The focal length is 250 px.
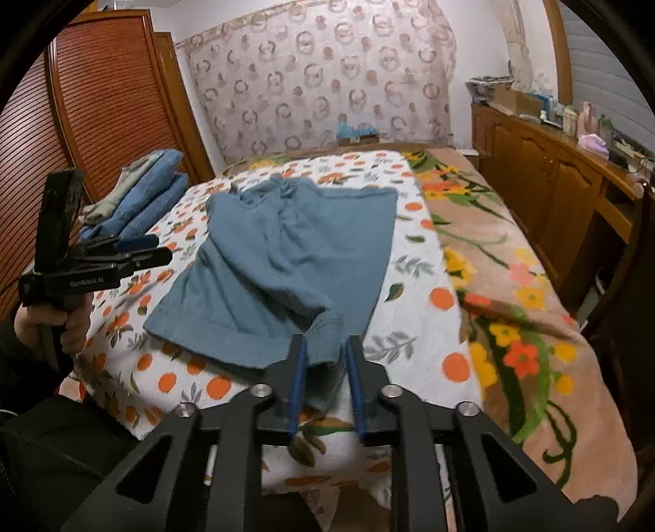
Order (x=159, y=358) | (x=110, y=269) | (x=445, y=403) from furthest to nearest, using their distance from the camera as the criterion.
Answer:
(x=159, y=358) → (x=110, y=269) → (x=445, y=403)

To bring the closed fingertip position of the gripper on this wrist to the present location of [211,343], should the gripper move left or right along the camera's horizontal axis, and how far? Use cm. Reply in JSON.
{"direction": "left", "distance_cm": 8.1}

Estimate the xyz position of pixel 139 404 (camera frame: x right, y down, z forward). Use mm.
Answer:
(-156, 103, 153)

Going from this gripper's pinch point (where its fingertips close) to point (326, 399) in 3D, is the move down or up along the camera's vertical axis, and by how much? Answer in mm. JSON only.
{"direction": "down", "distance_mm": 30}

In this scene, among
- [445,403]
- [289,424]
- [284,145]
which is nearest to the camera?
[289,424]

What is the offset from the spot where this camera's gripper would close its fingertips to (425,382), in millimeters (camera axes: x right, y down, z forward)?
(60, 25, 11)

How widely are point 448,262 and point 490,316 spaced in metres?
0.17

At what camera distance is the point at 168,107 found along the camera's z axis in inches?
38.76

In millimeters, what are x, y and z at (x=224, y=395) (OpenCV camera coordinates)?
(-70, 79, 154)

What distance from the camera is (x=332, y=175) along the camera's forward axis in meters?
0.39

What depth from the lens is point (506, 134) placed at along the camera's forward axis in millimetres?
1105

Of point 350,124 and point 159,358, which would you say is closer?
point 159,358

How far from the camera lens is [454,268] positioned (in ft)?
1.79

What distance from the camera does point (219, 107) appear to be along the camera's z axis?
1.77 meters

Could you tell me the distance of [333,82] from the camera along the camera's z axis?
1.56m

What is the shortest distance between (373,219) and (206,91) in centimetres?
243.7

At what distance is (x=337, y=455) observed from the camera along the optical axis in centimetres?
11.7

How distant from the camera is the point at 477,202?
744mm

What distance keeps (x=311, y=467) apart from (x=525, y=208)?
1.61 meters

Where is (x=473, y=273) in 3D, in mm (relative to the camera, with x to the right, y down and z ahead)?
(343, -19, 523)

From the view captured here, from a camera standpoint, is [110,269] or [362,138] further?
[362,138]

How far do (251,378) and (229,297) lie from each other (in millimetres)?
72

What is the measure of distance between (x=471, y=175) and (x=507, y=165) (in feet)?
2.19

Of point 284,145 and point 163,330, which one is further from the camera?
point 284,145

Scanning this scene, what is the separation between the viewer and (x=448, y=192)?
0.82m

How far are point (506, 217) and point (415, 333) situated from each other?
0.76 meters

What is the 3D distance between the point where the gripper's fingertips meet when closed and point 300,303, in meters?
0.05
